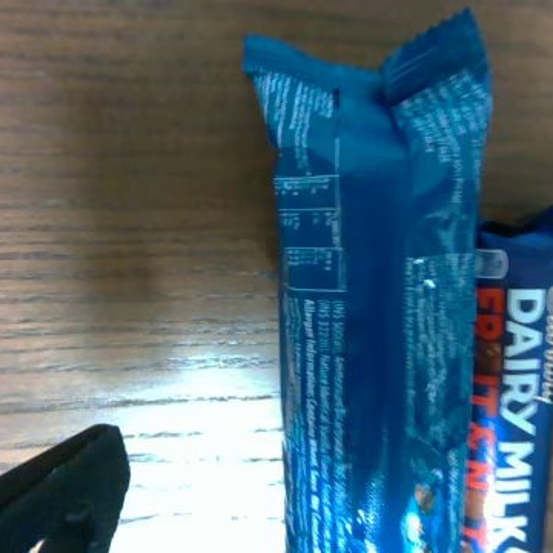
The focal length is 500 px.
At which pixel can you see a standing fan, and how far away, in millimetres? Standing fan not visible
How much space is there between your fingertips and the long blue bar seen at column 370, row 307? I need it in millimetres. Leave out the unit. 29
